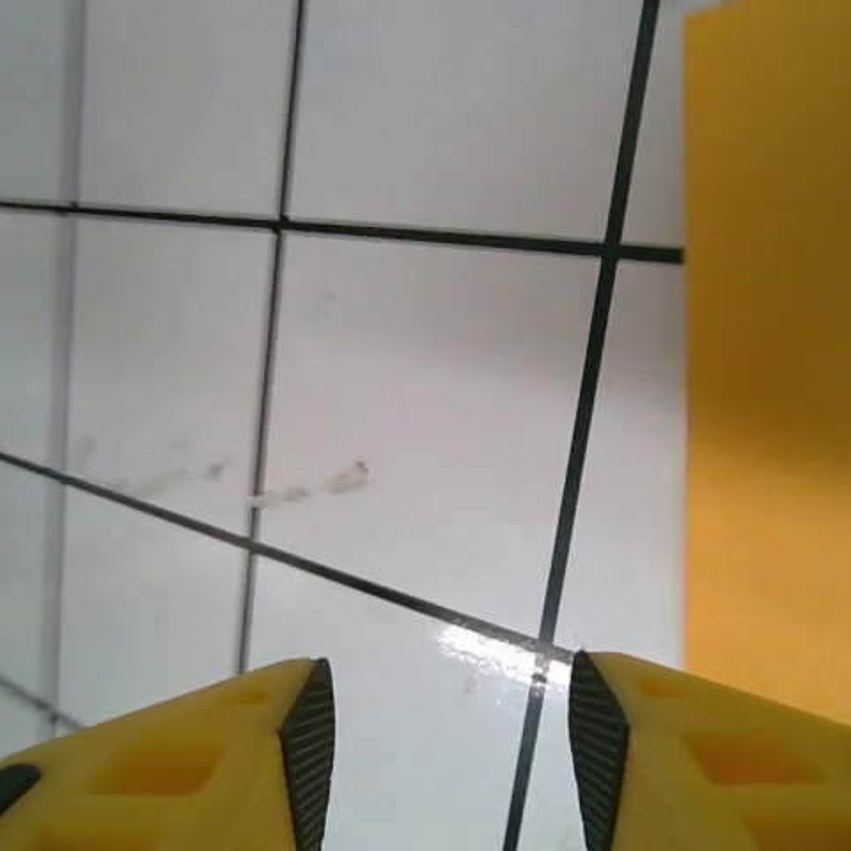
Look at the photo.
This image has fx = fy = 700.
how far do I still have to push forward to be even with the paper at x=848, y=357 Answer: Approximately 6.6 centimeters
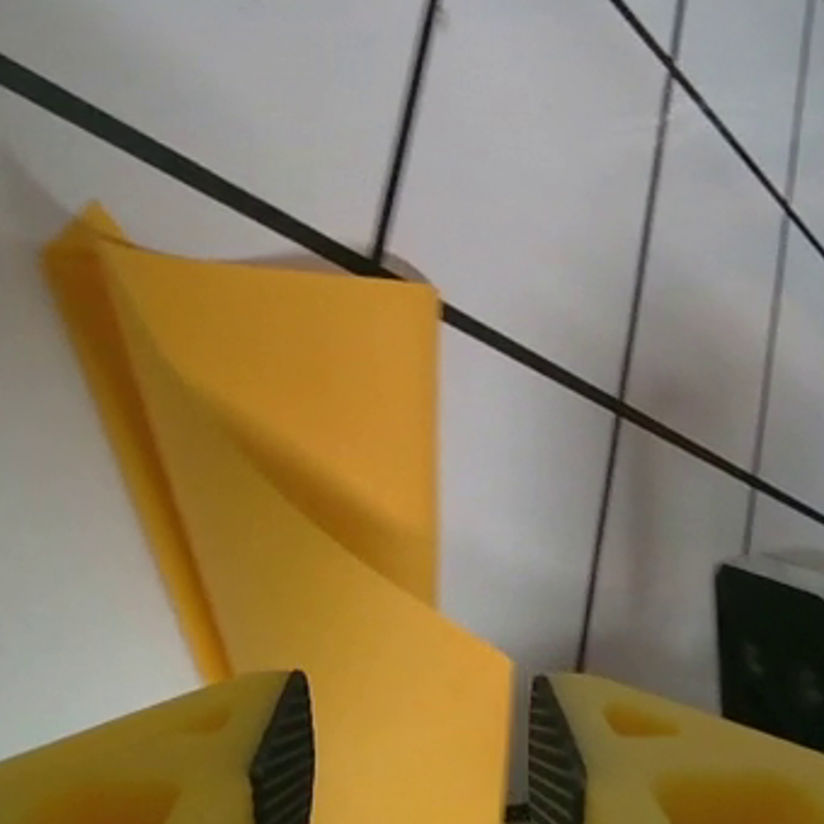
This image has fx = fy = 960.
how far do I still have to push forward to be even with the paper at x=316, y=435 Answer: Approximately 7.5 centimeters
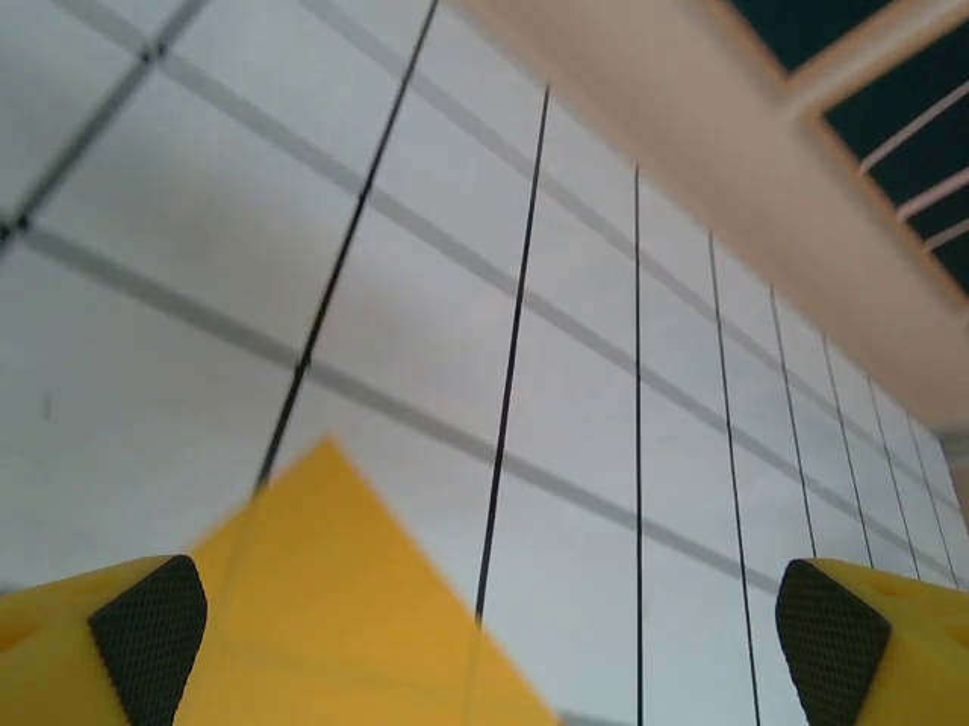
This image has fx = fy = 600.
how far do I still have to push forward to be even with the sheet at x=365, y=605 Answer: Approximately 8.3 centimeters
